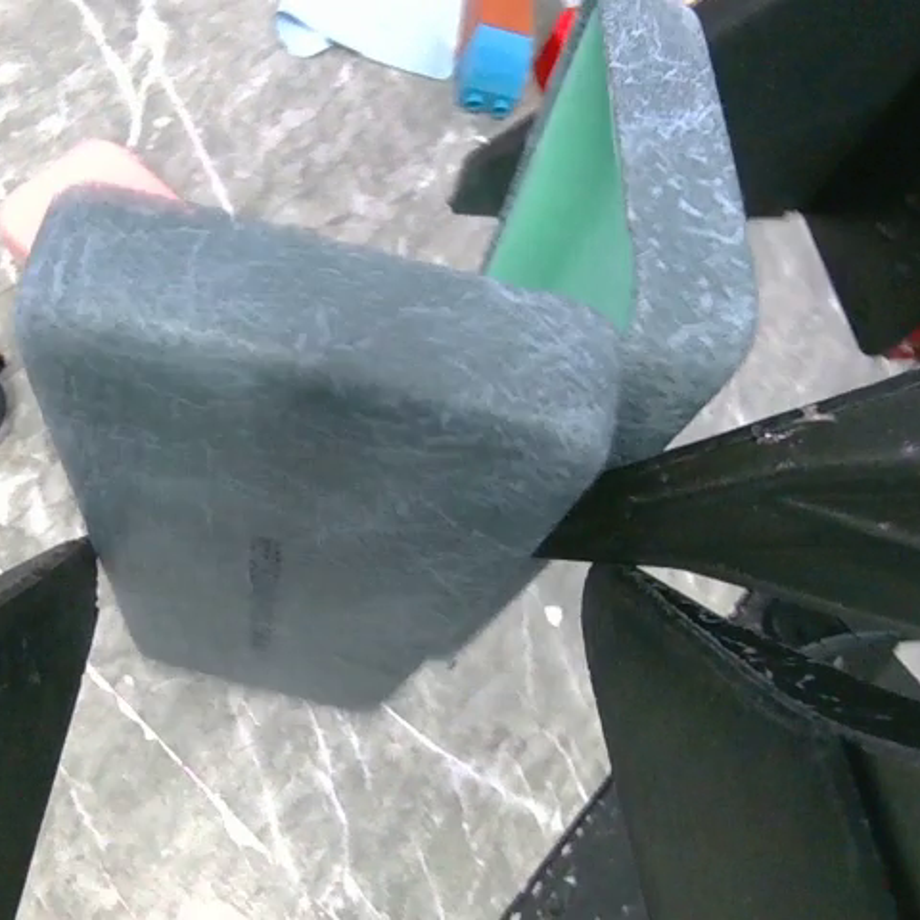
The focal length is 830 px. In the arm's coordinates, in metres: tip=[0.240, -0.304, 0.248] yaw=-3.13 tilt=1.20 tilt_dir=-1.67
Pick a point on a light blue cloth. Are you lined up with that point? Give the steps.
Light blue cloth: pixel (390, 37)
Where the gripper would land if lowered vertically: (339, 562)
Error right in the image ≈ 0.074 m
Error up in the image ≈ 0.339 m
Image right, in the arm's axes = (cos(yaw), sin(yaw)) = (cos(-3.13), sin(-3.13)) = (-1.000, -0.012)
Image up, in the arm's axes = (-sin(yaw), cos(yaw)) = (0.012, -1.000)
Move = error right × image right + error up × image up = 0.074 × (-1.000, -0.012) + 0.339 × (0.012, -1.000) = (-0.070, -0.340) m
Goal = tip + move = (0.240, -0.304) + (-0.070, -0.340) = (0.170, -0.644) m
Distance to move = √((-0.070)² + (-0.340)²) = 0.347 m
Lined up (within 0.02 m)? 0.347 ≥ 0.02, so no
